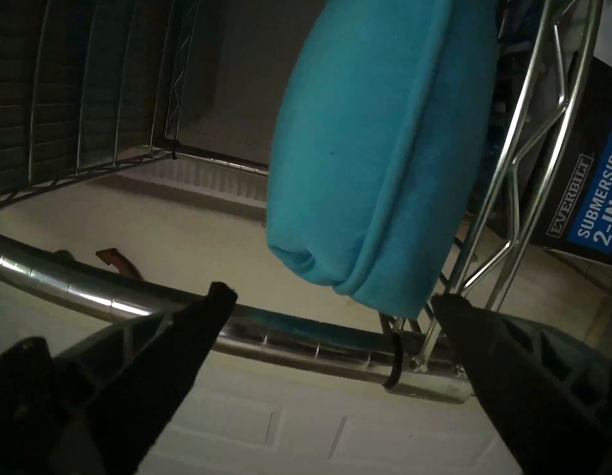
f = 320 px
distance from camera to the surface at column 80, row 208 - 27 inches
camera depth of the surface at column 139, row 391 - 3 inches
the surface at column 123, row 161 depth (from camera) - 18 inches
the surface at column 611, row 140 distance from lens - 6 inches
